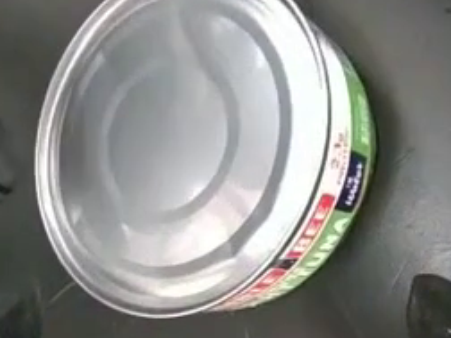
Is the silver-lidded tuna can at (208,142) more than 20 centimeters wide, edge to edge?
no

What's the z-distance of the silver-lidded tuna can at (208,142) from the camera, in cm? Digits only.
12.2

